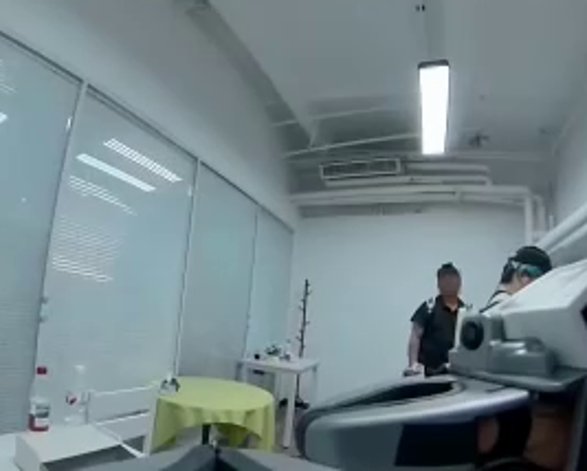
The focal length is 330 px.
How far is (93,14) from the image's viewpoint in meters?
1.630

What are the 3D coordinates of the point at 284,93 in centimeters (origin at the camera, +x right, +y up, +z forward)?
(-5.2, 145.5, 338.0)

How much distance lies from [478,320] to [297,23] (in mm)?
2923

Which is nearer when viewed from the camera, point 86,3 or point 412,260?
point 86,3

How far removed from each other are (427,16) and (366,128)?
1603 mm

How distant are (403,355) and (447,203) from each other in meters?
1.949

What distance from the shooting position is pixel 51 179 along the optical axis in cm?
136.8

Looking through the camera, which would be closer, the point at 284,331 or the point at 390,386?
the point at 390,386

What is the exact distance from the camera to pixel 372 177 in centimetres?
398.3

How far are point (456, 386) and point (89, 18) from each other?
7.745 ft

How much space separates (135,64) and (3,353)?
1927 millimetres

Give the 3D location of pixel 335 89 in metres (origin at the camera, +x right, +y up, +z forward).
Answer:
(0.446, 1.450, 3.312)

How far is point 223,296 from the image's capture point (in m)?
2.820

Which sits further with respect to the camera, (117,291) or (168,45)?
(168,45)

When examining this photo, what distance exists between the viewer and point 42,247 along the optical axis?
1301 mm

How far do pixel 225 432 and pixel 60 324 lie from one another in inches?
50.41

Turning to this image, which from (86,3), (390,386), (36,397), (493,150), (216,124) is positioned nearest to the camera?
(390,386)

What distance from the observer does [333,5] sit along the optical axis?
2.374 m

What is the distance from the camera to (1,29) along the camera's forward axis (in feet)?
3.545

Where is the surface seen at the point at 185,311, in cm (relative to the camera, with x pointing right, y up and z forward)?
(-79.2, -56.2, 233.0)

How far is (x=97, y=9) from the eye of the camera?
65.25 inches

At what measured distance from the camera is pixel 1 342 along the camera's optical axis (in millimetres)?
1041

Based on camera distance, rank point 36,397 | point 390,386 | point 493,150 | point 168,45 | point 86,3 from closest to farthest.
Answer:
point 390,386 < point 36,397 < point 86,3 < point 168,45 < point 493,150
